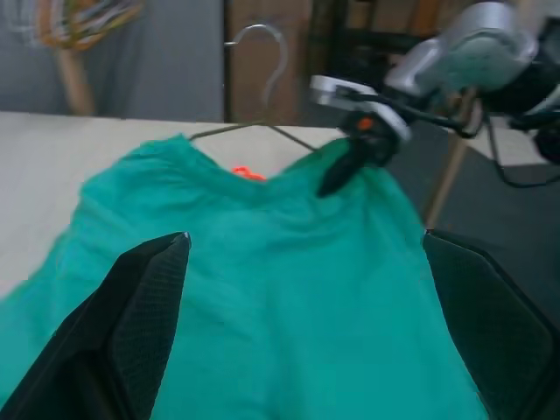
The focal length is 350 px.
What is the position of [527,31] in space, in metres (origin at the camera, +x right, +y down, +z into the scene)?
(0.216, -0.158, 0.301)

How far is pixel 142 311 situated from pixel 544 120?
40.4 centimetres

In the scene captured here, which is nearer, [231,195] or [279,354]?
[279,354]

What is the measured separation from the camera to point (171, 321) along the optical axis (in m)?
0.09

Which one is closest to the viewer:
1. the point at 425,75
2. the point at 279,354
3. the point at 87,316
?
the point at 87,316

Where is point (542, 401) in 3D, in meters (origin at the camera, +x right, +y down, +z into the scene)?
(0.047, 0.034, 0.061)

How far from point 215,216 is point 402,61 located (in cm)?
25.5

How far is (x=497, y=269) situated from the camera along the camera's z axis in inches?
2.94

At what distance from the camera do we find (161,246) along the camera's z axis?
8.4cm

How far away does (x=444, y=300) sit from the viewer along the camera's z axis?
9.3 centimetres

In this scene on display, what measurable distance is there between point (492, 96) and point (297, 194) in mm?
218

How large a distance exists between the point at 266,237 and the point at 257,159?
0.629 feet

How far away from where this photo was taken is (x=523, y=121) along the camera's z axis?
342 mm

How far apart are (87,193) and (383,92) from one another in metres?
0.31

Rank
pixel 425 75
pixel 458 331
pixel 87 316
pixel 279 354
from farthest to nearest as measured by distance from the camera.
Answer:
pixel 425 75
pixel 279 354
pixel 458 331
pixel 87 316

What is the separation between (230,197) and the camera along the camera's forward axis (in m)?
0.38

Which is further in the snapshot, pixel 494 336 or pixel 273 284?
pixel 273 284

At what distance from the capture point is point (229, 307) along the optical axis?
276 millimetres

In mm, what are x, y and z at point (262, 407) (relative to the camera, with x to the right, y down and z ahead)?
(-12, 125, 220)

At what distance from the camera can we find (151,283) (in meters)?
0.07

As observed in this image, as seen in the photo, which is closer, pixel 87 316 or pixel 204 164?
pixel 87 316

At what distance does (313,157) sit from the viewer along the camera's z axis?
40.1cm

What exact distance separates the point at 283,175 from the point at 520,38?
25.0cm
